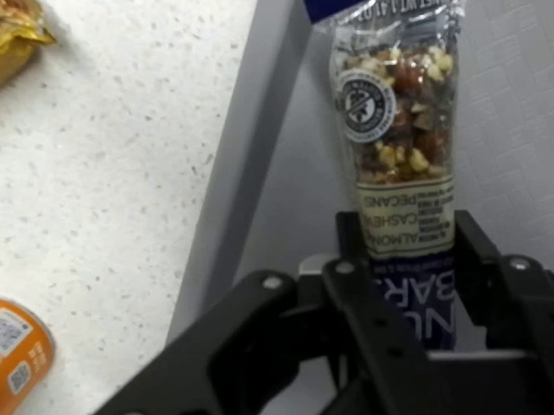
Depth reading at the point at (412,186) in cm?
Approx. 13.8 cm.
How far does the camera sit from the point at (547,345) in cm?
Approx. 8.6 cm.
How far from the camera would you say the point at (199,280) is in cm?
Approx. 21.9 cm.
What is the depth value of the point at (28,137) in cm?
Approx. 22.3 cm.
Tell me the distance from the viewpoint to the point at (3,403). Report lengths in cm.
Approx. 23.2 cm.
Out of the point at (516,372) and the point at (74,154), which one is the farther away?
The point at (74,154).
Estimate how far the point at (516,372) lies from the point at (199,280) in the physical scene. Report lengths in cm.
Approx. 15.2 cm.
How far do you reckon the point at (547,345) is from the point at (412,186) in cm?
Approx. 6.1 cm.
